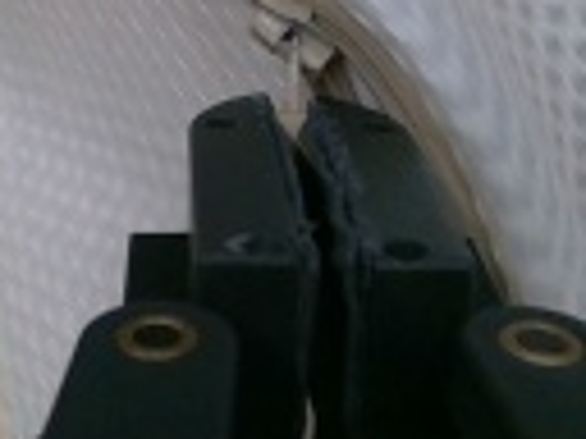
Can you tell how far the spot at pixel (464, 249) is from the camera, in cm? Round it.
8 centimetres or so.
Give the depth of the spot at pixel (167, 249) relative to the camera. Report lengths in cm. Round it.
9 centimetres from the camera.
Give an estimate of the distance between the spot at pixel (167, 249) and the spot at pixel (176, 432). Report lengths in cm. Round it.
~3 centimetres
If you measured straight from the spot at pixel (93, 198) to the spot at pixel (322, 61) with a ruler, what would you get, in cm? Round it.
Roughly 5 centimetres in a straight line.
Where along the depth axis is the spot at pixel (322, 61), counting from the camera, in cm? Round it.
The camera is 10 centimetres from the spot at pixel (322, 61).
Distance of the spot at pixel (93, 198) from the lens, in cm? Round it.
The camera is 14 centimetres from the spot at pixel (93, 198).
Now find how far the spot at pixel (107, 253) is from the spot at pixel (464, 249). Report lengths in cm. Round it.
The distance is about 7 centimetres.
